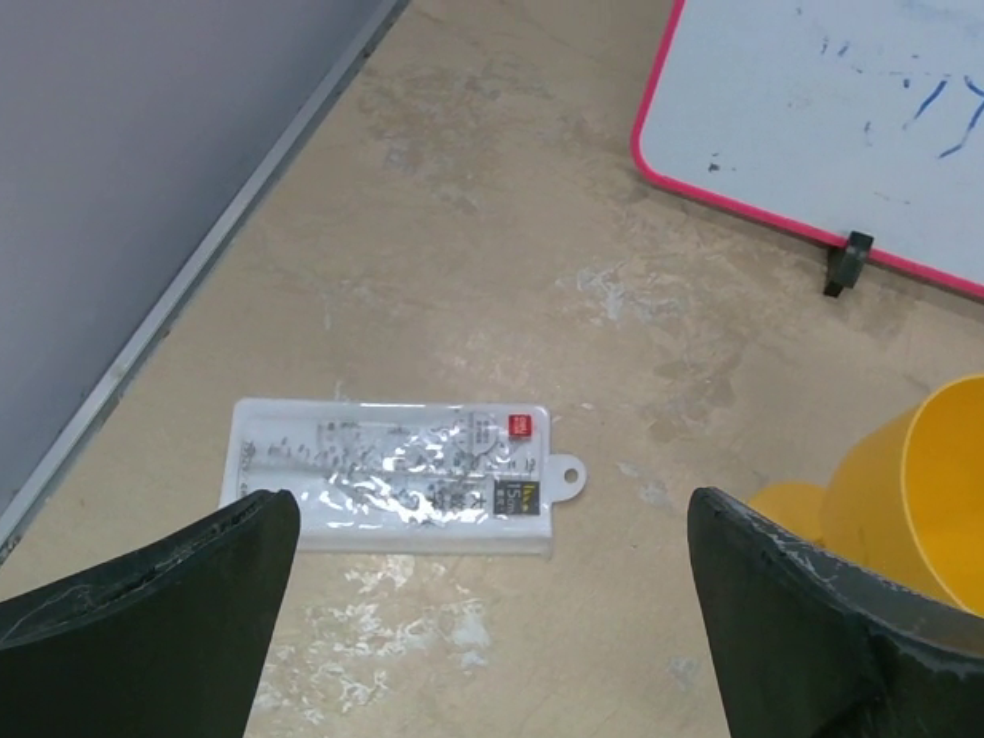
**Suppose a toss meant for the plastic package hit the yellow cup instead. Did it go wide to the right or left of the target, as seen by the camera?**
right

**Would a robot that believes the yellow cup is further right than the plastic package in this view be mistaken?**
no

